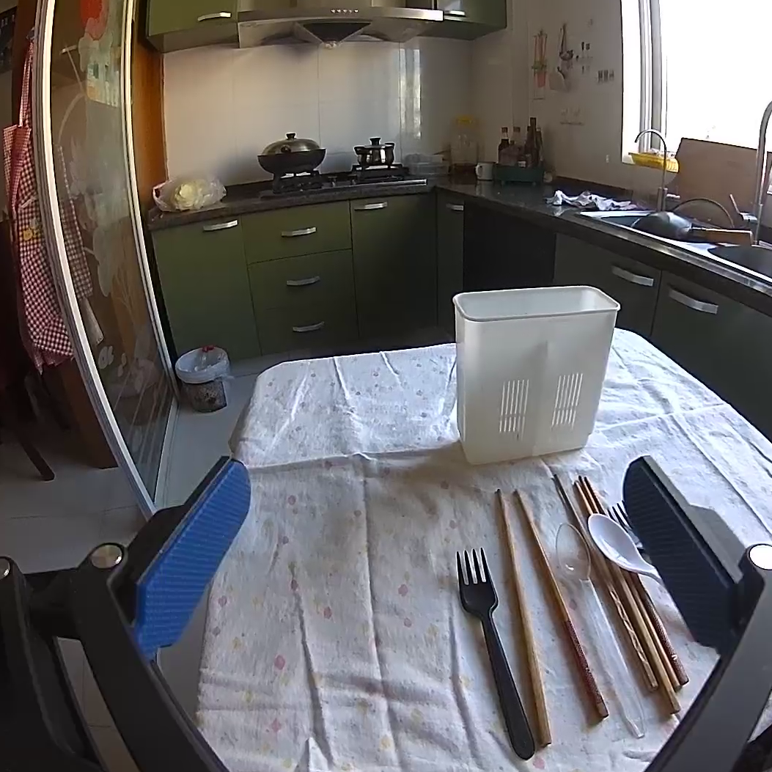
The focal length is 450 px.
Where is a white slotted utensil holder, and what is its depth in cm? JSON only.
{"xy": [535, 370], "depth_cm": 38.7}
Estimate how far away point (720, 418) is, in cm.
46.8
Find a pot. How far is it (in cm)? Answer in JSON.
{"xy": [293, 157], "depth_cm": 184.2}
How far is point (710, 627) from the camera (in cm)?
6.0
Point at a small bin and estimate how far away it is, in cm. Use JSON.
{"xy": [203, 377], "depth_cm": 166.2}
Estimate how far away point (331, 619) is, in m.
0.27
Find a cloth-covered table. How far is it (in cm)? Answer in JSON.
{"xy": [366, 590], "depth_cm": 29.7}
